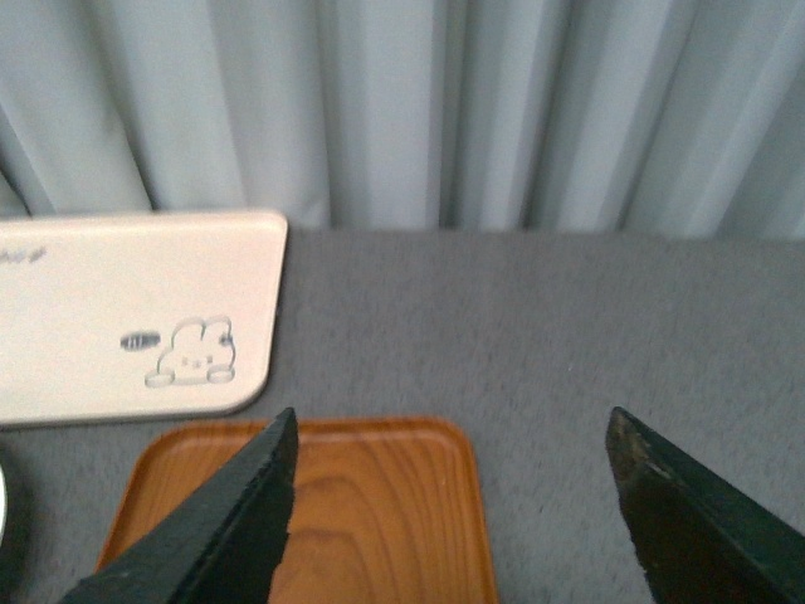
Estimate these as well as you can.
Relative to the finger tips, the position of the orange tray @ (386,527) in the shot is lower.
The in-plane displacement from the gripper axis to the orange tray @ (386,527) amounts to 18 mm to the left and 197 mm down.
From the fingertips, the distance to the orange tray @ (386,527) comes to 231 mm.
